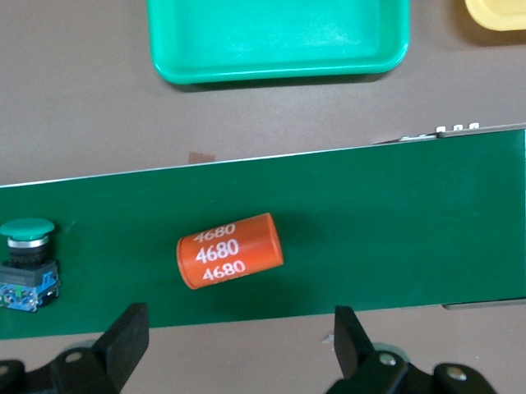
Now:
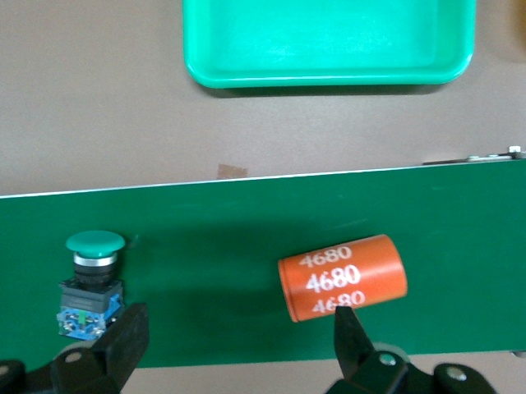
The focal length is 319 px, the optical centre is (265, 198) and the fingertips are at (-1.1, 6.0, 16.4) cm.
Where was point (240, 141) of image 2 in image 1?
[207, 131]
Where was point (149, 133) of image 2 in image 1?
[125, 126]
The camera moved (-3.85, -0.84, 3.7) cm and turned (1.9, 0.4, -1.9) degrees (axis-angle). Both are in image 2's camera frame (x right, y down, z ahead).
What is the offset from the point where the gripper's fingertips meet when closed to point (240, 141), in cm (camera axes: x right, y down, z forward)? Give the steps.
Match in image 1: (207, 131)
Lens distortion: small
Corrected for the turn = (207, 131) rotated by (-1.9, -0.4, 1.9) degrees = (207, 140)
Parallax in x = 207 - 240 = -33 px
Pixels from centre = 207 - 265 = -58 px
Depth = (focal length × move right - pixels from centre × move ahead) / parallax = (319 × (-3.85) - (-58) × 3.7) / (-33) = (-1228.15 - (-214.6)) / (-33) = -1013.55 / (-33) = 30.7 cm
Right of the camera = (x - centre x) × depth / focal length = (240 - 265) × 30.7 / 319 = -2.4 cm
Down from the camera = (y - centre y) × depth / focal length = (141 - 198) × 30.7 / 319 = -5.5 cm
Offset = (right, down, depth) - fingertips = (-2.4, -5.5, 30.7) - (-1.1, 6.0, 16.4) = (-1.3, -11.5, 14.3) cm
Is that point where the fingertips would close? no
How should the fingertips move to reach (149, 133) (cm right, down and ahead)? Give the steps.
Match in image 1: (125, 126)
Lens distortion: small
Corrected for the turn = (125, 126) rotated by (-1.9, -0.4, 1.9) degrees = (126, 132)
Parallax in x = 126 - 149 = -23 px
Pixels from centre = 126 - 265 = -139 px
Depth = (focal length × move right - pixels from centre × move ahead) / parallax = (319 × (-3.85) - (-139) × 3.7) / (-23) = (-1228.15 - (-514.3)) / (-23) = -713.85 / (-23) = 31.0 cm
Right of the camera = (x - centre x) × depth / focal length = (149 - 265) × 31.0 / 319 = -11.3 cm
Down from the camera = (y - centre y) × depth / focal length = (133 - 198) × 31.0 / 319 = -6.3 cm
Offset = (right, down, depth) - fingertips = (-11.3, -6.3, 31.0) - (-1.1, 6.0, 16.4) = (-10.2, -12.3, 14.6) cm
Is that point where the fingertips would close? no
